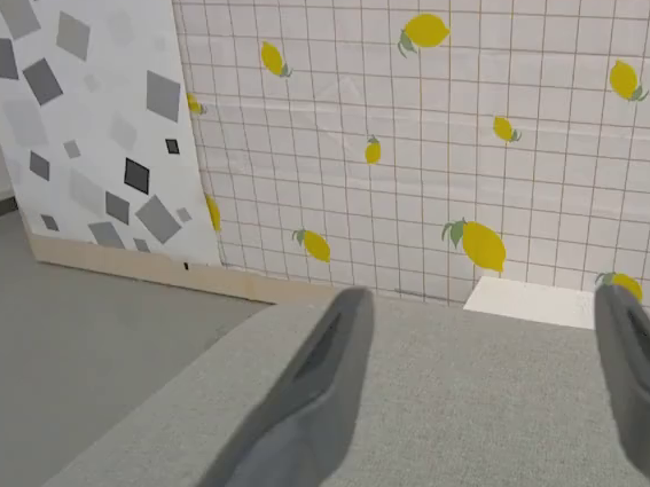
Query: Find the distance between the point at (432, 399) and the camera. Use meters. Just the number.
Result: 0.383
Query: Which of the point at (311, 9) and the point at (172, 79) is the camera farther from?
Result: point at (172, 79)
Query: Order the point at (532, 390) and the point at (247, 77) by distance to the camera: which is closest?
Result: point at (532, 390)
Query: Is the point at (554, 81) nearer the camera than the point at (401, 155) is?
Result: Yes.
